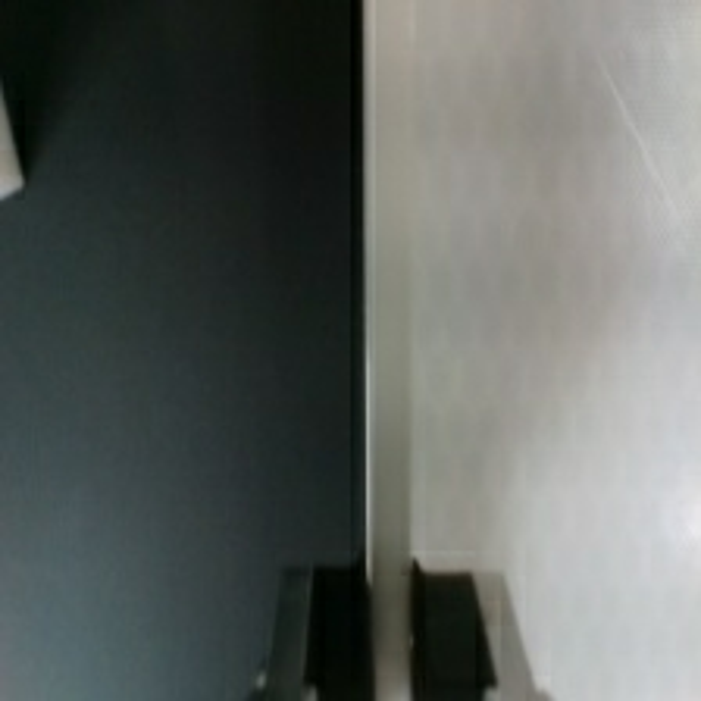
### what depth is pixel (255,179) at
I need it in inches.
Roughly 4.4 in.

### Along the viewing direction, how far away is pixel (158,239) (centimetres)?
Roughly 11.2 cm.

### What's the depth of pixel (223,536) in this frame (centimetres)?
Roughly 11.9 cm.

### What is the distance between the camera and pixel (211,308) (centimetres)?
Roughly 11.4 cm.

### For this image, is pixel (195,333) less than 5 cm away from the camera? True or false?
False.

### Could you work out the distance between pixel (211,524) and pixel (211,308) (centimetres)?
Roughly 2.9 cm.

